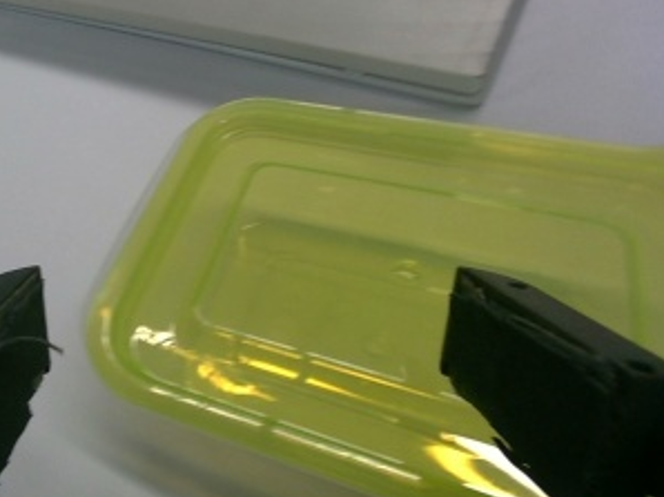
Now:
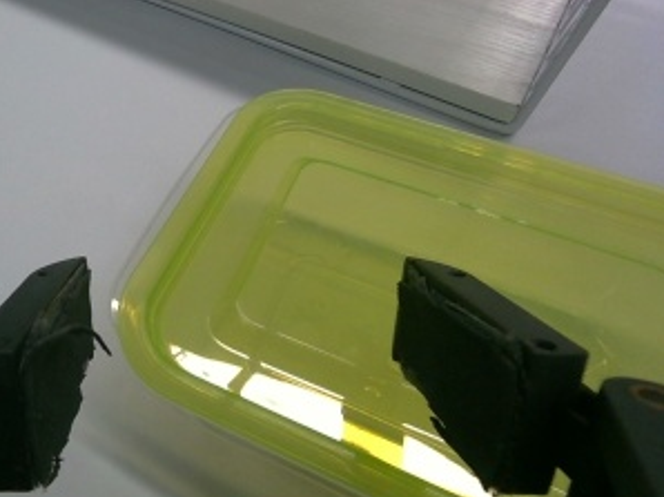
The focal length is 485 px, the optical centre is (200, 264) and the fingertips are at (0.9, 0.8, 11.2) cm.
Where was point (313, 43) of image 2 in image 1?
[275, 46]
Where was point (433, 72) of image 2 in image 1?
[393, 56]
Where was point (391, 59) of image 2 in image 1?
[351, 50]
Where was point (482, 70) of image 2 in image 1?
[441, 46]
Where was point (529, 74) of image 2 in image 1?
[489, 43]
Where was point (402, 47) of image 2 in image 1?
[360, 37]
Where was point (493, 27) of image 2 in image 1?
[450, 2]
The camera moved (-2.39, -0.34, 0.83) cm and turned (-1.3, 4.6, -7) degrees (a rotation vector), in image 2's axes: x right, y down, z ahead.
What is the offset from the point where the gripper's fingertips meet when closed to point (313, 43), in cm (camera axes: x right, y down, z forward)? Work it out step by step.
In image 1: (275, 46)
Lens distortion: small
With the camera's turn undone = (275, 46) rotated by (1.3, -4.6, 7) degrees = (263, 44)
Disparity in x = 263 - 313 = -50 px
Pixels from centre = 263 - 200 = 63 px
Depth = (focal length · move right - pixels from centre · move ahead) / disparity = (485 · (-2.39) - 63 · 0.83) / (-50) = (-1159.15 - 52.29) / (-50) = -1211.44 / (-50) = 24.2 cm
Right of the camera = (x - centre x) · depth / focal length = (313 - 200) · 24.2 / 485 = 5.6 cm
Down from the camera = (y - centre y) · depth / focal length = (43 - 264) · 24.2 / 485 = -11.0 cm
Offset = (right, down, depth) - fingertips = (5.6, -11.0, 24.2) - (0.9, 0.8, 11.2) = (4.7, -11.8, 13.0) cm
Is that point where the fingertips would close? no
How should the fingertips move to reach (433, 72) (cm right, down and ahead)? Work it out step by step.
In image 1: (393, 56)
Lens distortion: small
With the camera's turn undone = (393, 56) rotated by (1.3, -4.6, 7) degrees = (375, 72)
Disparity in x = 375 - 433 = -58 px
Pixels from centre = 375 - 200 = 175 px
Depth = (focal length · move right - pixels from centre · move ahead) / disparity = (485 · (-2.39) - 175 · 0.83) / (-58) = (-1159.15 - 145.25) / (-58) = -1304.4 / (-58) = 22.5 cm
Right of the camera = (x - centre x) · depth / focal length = (433 - 200) · 22.5 / 485 = 10.8 cm
Down from the camera = (y - centre y) · depth / focal length = (72 - 264) · 22.5 / 485 = -8.9 cm
Offset = (right, down, depth) - fingertips = (10.8, -8.9, 22.5) - (0.9, 0.8, 11.2) = (9.9, -9.7, 11.3) cm
Is that point where the fingertips would close? no
